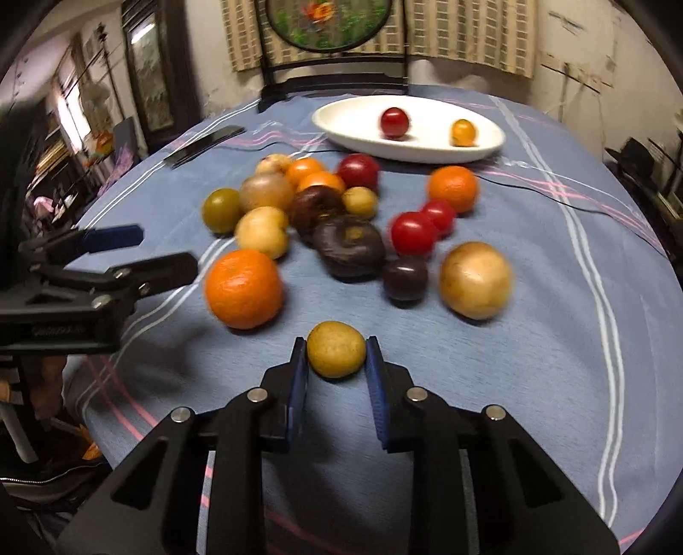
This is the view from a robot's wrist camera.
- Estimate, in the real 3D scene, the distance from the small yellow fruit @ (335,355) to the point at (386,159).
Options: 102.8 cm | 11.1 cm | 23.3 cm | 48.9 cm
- 23.3 cm
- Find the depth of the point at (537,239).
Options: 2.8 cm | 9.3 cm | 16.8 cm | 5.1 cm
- 16.8 cm
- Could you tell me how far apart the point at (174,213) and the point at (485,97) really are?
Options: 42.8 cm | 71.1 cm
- 71.1 cm
